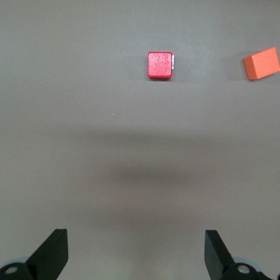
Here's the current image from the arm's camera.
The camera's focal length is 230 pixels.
- What distance along the pointing axis separates the jaws from the red cube at pixel (160, 65) (millimeters)? Just the number.
= 338
- Check: the red cube at pixel (160, 65) lies to the left of the end effector? Reply YES or NO.
= NO
